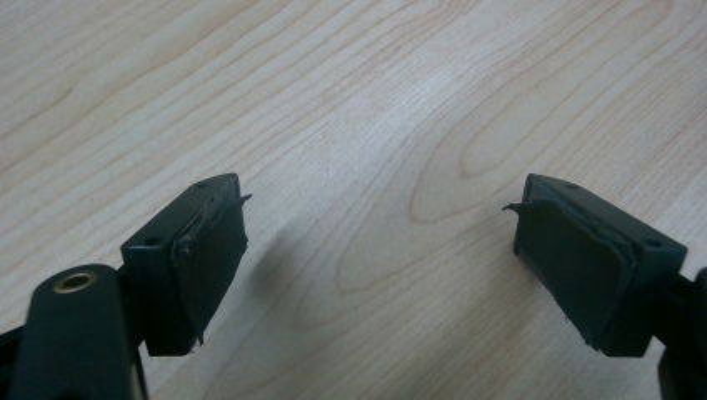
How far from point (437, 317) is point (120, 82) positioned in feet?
0.478

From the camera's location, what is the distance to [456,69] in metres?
0.131

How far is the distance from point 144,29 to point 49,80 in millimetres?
42

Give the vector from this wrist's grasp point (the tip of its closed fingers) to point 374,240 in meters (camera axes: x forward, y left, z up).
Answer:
(0.002, 0.003, -0.011)

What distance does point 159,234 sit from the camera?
6.9 centimetres

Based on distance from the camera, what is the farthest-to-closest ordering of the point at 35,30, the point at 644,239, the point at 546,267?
the point at 35,30 → the point at 546,267 → the point at 644,239

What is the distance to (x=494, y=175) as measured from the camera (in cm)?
11.8

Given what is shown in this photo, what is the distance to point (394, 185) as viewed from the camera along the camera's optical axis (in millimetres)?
119

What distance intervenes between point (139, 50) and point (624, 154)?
184 millimetres

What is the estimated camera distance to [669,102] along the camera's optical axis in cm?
12.0

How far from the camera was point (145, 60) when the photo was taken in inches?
5.67

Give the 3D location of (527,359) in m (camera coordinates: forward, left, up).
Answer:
(0.101, -0.049, -0.045)

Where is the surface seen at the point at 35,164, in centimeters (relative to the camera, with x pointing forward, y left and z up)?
(13.1, 11.6, 1.3)

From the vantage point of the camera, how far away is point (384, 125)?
126mm

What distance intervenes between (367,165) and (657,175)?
0.304ft

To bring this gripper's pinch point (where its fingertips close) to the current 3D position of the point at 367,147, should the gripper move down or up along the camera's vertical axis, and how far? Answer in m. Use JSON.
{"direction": "up", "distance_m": 0.020}

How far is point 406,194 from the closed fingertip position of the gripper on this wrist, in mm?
10

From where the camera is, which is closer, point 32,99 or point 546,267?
point 546,267

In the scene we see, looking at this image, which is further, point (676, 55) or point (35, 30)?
point (35, 30)

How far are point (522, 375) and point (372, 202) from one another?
6.6 centimetres

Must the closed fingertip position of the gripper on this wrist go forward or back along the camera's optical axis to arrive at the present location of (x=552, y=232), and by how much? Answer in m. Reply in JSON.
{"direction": "back", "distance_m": 0.029}

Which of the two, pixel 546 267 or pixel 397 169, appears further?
pixel 397 169

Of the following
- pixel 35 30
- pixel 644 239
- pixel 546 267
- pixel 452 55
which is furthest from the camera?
pixel 35 30

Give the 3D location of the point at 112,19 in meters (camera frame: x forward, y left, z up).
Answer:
(0.154, 0.103, 0.078)

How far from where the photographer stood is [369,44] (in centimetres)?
13.7

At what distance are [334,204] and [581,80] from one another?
0.096m

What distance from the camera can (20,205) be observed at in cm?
12.6
